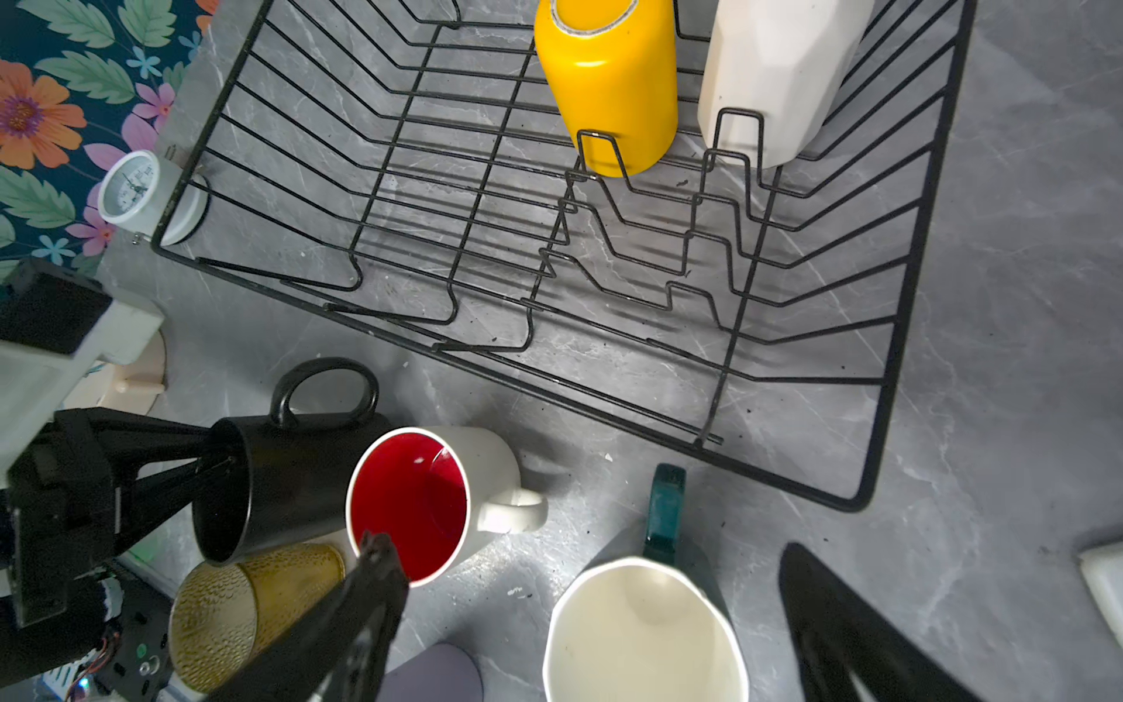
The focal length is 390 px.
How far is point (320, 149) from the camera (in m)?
0.418
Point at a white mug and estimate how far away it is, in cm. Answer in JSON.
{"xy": [434, 488], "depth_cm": 30.3}
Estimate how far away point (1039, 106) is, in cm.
26.6
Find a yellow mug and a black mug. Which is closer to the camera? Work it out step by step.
Yellow mug: pixel (606, 42), depth: about 20.5 cm
Black mug: pixel (275, 501), depth: about 23.4 cm
Comparison: 20.5 < 23.4
Closer: yellow mug
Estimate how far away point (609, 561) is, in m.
0.173
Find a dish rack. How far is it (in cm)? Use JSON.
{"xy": [407, 230], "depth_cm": 36.8}
